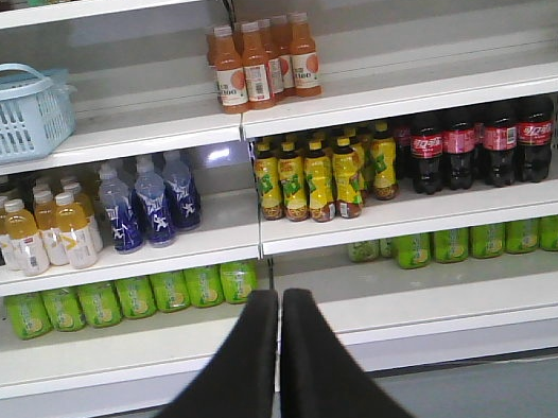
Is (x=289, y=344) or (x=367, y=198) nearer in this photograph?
(x=289, y=344)

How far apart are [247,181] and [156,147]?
0.461m

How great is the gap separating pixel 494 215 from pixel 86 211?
0.981 m

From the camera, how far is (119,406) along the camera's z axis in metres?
1.383

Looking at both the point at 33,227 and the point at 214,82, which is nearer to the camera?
the point at 33,227

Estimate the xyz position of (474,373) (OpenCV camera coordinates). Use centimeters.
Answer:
(49.3, 41.7, 134.4)

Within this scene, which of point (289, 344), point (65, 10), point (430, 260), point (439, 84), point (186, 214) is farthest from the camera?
point (430, 260)

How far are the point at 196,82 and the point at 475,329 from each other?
97.5 centimetres

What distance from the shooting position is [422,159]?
1334 mm

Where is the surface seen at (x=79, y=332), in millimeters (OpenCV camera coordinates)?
(-556, 344, 1477)

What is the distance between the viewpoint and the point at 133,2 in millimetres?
1021

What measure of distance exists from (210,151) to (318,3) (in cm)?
50.5

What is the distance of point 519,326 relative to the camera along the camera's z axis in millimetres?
1325

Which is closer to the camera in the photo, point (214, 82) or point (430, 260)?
point (214, 82)

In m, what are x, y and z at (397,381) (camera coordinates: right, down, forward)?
(0.302, 0.441, 1.360)

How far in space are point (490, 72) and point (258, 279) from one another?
844mm

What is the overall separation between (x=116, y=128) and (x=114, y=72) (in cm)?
23.9

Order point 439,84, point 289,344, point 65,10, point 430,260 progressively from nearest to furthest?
point 289,344 < point 65,10 < point 439,84 < point 430,260

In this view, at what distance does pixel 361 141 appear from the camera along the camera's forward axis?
1.336 meters

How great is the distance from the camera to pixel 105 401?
4.500 ft

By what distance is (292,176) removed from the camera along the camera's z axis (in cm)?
128.9

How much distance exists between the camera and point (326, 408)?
72 millimetres

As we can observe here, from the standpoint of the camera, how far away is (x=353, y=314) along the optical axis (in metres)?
1.370
